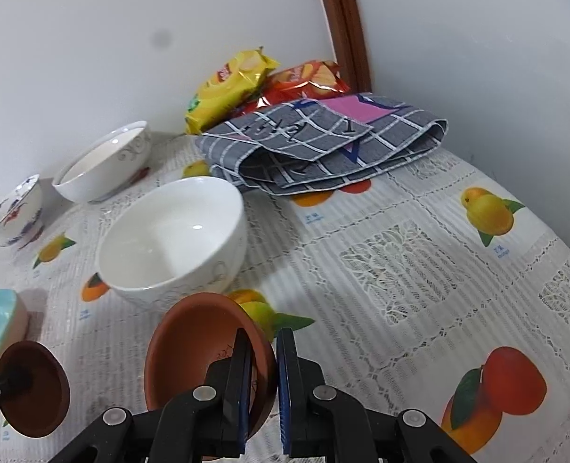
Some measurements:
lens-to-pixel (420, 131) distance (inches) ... 11
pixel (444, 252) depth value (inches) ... 8
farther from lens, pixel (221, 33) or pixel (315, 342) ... pixel (221, 33)
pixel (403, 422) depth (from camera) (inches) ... 2
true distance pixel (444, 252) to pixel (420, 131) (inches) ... 5
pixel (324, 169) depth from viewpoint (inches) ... 11
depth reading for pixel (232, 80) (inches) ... 16
